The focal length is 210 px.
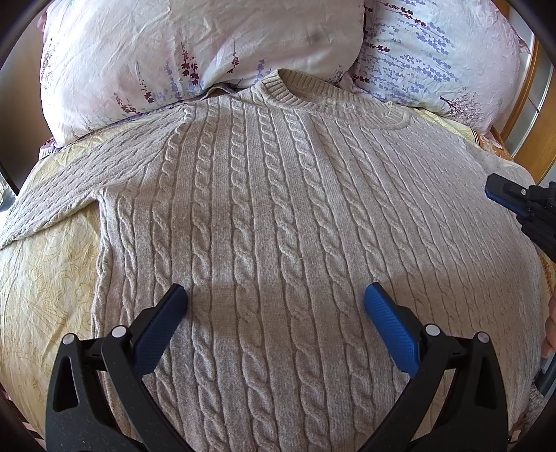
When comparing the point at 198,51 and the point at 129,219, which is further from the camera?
the point at 198,51

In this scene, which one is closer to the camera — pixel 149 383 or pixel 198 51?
pixel 149 383

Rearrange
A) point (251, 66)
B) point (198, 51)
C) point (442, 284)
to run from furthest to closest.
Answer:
point (251, 66), point (198, 51), point (442, 284)

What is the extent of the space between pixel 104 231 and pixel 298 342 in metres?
0.145

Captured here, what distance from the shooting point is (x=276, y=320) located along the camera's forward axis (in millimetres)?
102

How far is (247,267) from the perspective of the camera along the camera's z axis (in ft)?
0.389

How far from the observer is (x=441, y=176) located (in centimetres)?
17.6

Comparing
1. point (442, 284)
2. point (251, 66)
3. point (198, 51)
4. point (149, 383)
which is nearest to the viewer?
point (149, 383)

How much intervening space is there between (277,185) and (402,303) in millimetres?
117

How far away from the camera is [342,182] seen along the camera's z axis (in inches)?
6.22

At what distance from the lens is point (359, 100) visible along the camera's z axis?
255 millimetres

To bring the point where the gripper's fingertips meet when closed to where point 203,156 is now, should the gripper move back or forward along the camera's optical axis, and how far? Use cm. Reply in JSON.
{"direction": "forward", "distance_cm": 3.7}

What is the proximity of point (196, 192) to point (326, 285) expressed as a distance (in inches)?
4.21

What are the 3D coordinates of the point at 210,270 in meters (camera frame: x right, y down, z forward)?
(-0.038, 0.024, 0.116)

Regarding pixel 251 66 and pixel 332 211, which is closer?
pixel 332 211

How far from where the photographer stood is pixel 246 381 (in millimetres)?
84

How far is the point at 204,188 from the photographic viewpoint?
0.478 ft

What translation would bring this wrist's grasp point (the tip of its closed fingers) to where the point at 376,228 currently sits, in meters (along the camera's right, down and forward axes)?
(0.068, -0.034, 0.004)

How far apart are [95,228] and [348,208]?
0.205 meters

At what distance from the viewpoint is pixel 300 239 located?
12.9 cm

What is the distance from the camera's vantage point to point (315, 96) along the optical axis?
244 mm

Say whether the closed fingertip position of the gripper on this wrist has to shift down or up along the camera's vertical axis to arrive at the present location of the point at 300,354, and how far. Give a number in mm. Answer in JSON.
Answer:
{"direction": "down", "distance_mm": 28}

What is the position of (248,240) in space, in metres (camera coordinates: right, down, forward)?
(-0.017, 0.007, 0.127)

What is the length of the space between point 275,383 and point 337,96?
0.320m

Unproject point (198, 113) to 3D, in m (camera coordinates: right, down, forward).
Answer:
(-0.088, -0.128, 0.205)

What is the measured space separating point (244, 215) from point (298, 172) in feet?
0.187

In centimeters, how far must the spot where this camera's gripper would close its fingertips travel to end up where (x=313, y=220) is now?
4.6
